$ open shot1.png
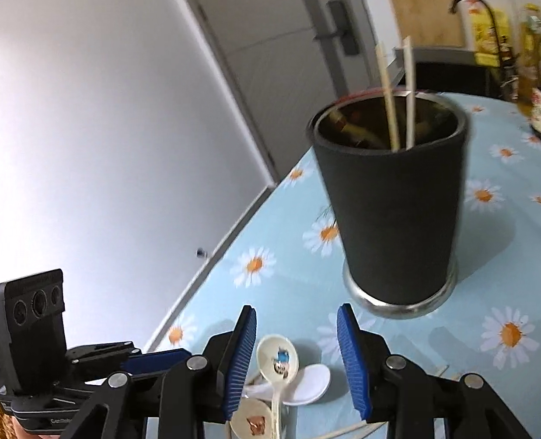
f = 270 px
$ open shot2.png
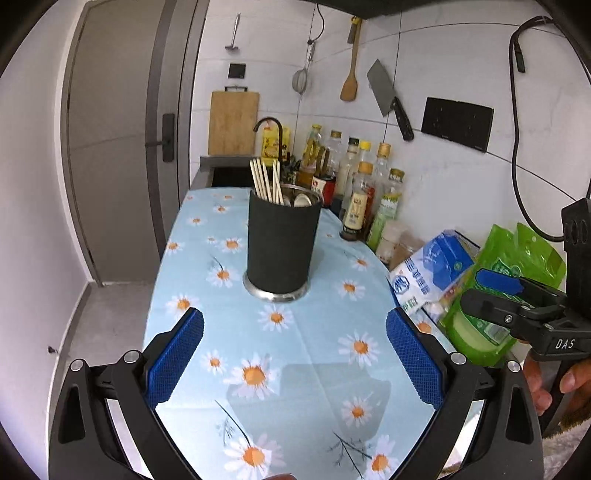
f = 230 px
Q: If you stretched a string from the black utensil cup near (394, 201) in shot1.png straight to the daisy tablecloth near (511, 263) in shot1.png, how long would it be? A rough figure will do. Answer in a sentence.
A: The distance of the black utensil cup near (394, 201) in shot1.png from the daisy tablecloth near (511, 263) in shot1.png is about 188 millimeters.
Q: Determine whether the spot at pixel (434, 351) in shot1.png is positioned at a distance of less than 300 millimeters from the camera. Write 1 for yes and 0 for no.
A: 1
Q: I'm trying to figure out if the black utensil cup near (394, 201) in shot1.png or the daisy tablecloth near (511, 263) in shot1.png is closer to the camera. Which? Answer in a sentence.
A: Comparing how far the black utensil cup near (394, 201) in shot1.png and the daisy tablecloth near (511, 263) in shot1.png are from the camera, the nearer is the black utensil cup.
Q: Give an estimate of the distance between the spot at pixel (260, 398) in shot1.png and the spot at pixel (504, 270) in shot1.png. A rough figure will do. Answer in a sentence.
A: The real-world distance between the spot at pixel (260, 398) in shot1.png and the spot at pixel (504, 270) in shot1.png is approximately 265 millimeters.
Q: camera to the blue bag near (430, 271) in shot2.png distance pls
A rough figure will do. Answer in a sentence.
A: The blue bag near (430, 271) in shot2.png sits 368 millimeters from the camera.
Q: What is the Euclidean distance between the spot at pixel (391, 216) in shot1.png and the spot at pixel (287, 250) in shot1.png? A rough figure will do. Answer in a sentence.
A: The spot at pixel (287, 250) in shot1.png lies at a distance from the spot at pixel (391, 216) in shot1.png of about 190 millimeters.
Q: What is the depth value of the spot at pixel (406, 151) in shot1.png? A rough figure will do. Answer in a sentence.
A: The depth at the spot at pixel (406, 151) in shot1.png is 114 millimeters.
